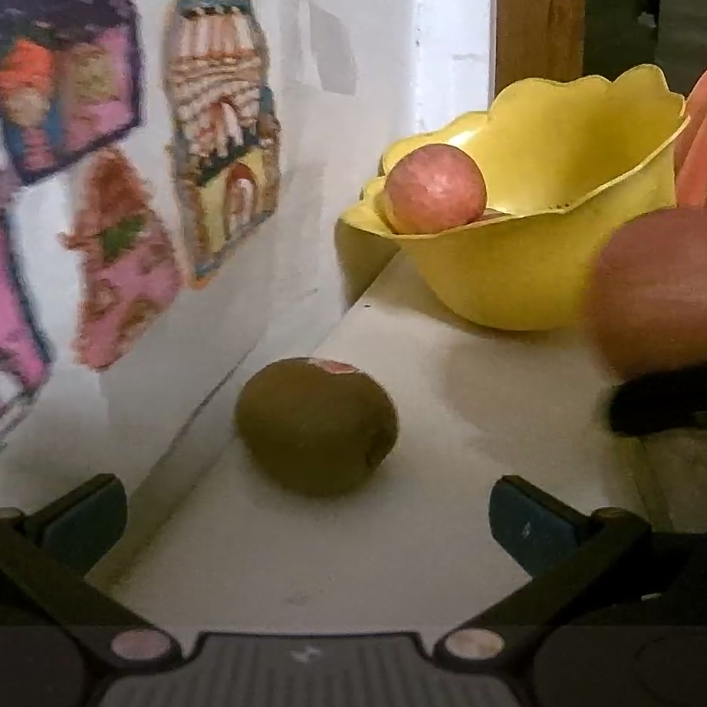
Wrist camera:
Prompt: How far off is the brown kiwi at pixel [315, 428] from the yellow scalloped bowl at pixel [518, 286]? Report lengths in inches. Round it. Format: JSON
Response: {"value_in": 6}

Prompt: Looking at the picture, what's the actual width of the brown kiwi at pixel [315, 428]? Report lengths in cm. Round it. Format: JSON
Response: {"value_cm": 6}

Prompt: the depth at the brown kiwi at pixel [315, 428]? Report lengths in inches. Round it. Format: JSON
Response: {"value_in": 8}

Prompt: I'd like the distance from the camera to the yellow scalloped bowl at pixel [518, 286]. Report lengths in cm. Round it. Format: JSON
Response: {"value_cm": 28}

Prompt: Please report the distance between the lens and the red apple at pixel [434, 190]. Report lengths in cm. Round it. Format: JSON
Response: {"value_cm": 31}

